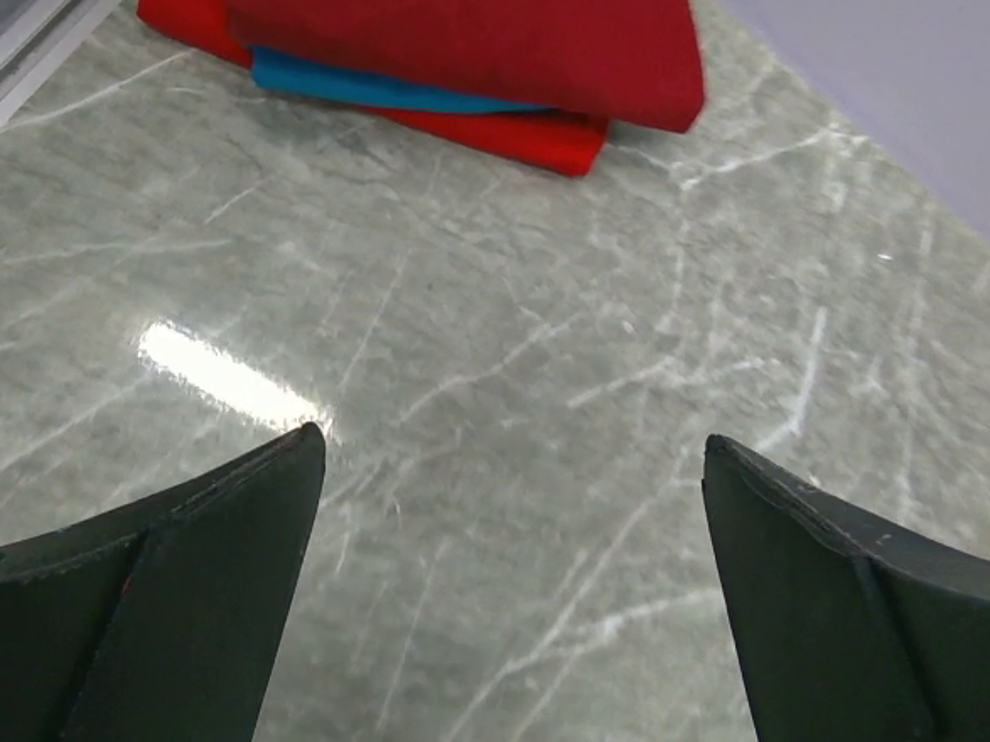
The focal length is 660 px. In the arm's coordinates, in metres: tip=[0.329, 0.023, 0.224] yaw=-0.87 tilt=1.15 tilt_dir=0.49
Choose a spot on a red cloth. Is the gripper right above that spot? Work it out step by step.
Red cloth: pixel (591, 36)
Spot straight below the gripper: (353, 485)
Gap right in the picture ≈ 0.090 m
Gap up in the picture ≈ 0.230 m
Picture right, in the arm's axes = (cos(yaw), sin(yaw)) = (cos(-0.87), sin(-0.87)) = (0.645, -0.764)
Picture up, in the arm's axes = (-sin(yaw), cos(yaw)) = (0.764, 0.645)
Move = gap right × picture right + gap up × picture up = 0.090 × (0.645, -0.764) + 0.230 × (0.764, 0.645) = (0.234, 0.080) m
Goal = tip + move = (0.329, 0.023) + (0.234, 0.080) = (0.563, 0.103) m
Distance to move = √(0.234² + 0.080²) = 0.247 m
Lined up (within 0.02 m)? 0.247 ≥ 0.02, so no
